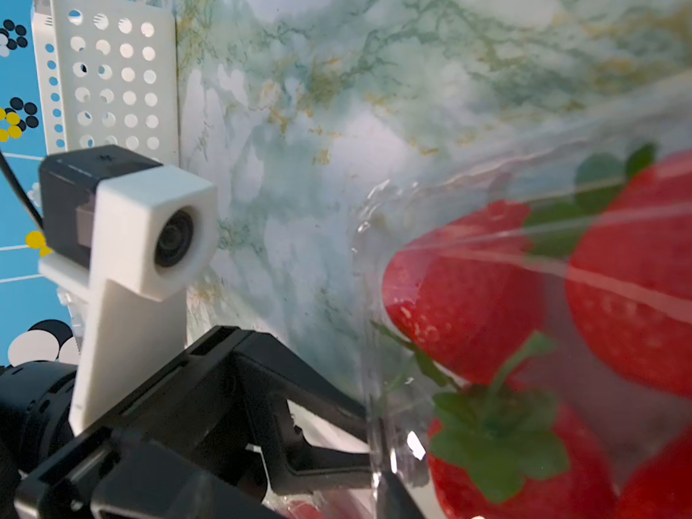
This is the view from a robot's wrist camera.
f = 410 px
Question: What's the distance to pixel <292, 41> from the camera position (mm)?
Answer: roughly 180 millimeters

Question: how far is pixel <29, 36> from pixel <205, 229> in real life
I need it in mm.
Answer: roughly 671 millimeters

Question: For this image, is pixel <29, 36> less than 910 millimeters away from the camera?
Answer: yes

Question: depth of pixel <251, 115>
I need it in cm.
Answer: roughly 21.3 centimeters

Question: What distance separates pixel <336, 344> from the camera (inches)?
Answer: roughly 7.2 inches

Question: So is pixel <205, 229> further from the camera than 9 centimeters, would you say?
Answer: yes

